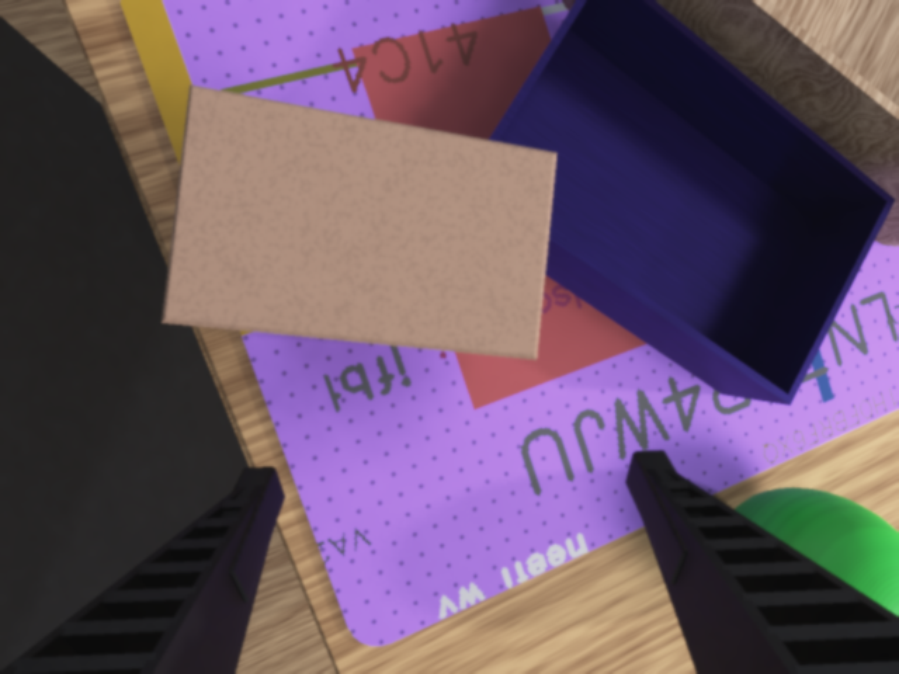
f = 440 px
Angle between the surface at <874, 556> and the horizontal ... 37 degrees
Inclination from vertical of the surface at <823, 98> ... 0 degrees
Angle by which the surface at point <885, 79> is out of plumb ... 90 degrees
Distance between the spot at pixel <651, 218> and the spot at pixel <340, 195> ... 16 cm
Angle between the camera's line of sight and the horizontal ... 80 degrees
